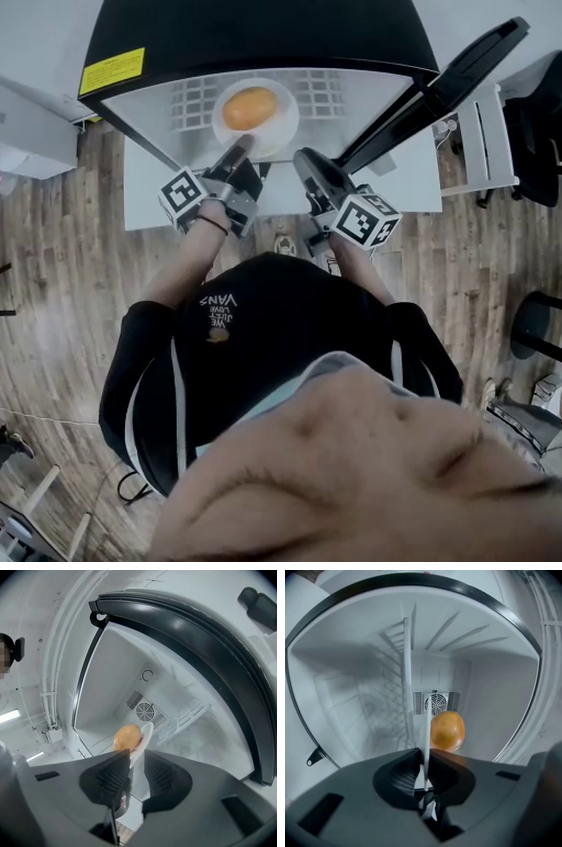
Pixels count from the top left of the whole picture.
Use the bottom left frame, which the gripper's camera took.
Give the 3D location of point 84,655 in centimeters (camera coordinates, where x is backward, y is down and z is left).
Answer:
(-108.3, -89.0, 89.8)

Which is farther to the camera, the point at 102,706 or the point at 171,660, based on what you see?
the point at 102,706

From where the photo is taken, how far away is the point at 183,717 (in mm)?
175

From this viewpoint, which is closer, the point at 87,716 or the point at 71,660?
the point at 87,716

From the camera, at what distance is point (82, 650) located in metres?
1.066

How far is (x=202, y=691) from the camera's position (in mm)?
96

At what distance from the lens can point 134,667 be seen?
0.281 metres

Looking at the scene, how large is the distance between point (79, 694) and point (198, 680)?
0.267 metres

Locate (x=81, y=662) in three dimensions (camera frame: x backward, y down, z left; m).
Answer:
(-1.148, -0.817, 0.997)

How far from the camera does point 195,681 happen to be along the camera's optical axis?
3.56 inches

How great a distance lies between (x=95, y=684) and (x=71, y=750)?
15.544 ft

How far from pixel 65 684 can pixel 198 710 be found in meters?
2.414

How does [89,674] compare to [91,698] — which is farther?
[91,698]

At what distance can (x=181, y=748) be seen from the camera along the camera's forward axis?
0.316 m

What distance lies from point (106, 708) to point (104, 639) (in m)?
0.278

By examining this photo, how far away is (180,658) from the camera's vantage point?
0.086 metres

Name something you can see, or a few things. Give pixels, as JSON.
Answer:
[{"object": "plate", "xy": [146, 737]}]

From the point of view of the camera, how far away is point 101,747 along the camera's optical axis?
30.1 cm
